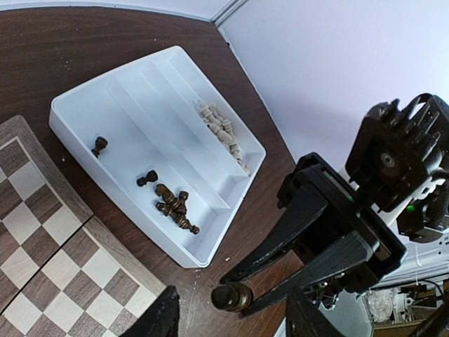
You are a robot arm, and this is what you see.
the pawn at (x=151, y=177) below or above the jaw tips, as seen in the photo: Above.
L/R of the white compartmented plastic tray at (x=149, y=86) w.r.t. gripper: Left.
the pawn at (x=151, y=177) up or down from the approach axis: Down.
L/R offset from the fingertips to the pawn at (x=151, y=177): Left by 0.106 m.
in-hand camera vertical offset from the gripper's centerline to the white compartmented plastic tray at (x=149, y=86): Up by 0.075 m.
